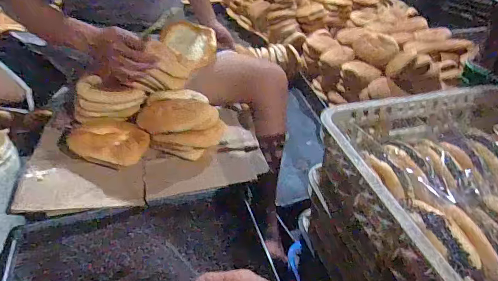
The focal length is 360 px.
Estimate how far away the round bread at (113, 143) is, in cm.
77.5
